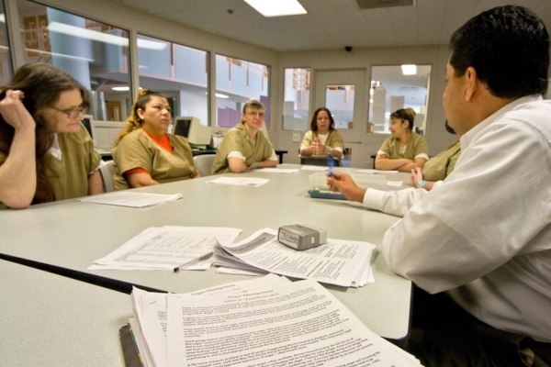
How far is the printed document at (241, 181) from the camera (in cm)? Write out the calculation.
Endpoints: (208, 180), (267, 182)
Real size: about 35.1 cm
Size in pixels = sqrt((267 - 208)^2 + (182 - 180)^2) = 59 px
Focal length: about 330 px
Depth = focal length * real size / size in pixels = 330 * 35.1 / 59 = 196.3 cm
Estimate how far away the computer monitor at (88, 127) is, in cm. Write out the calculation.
Endpoints: (89, 115), (91, 137)
Real size: about 22.6 cm
Size in pixels = sqrt((91 - 89)^2 + (137 - 115)^2) = 22 px
Depth = focal length * real size / size in pixels = 330 * 22.6 / 22 = 339.0 cm
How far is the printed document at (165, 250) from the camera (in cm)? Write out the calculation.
Endpoints: (88, 268), (241, 230)
Real size: about 38.5 cm
Size in pixels = sqrt((241 - 88)^2 + (268 - 230)^2) = 158 px
Depth = focal length * real size / size in pixels = 330 * 38.5 / 158 = 80.4 cm
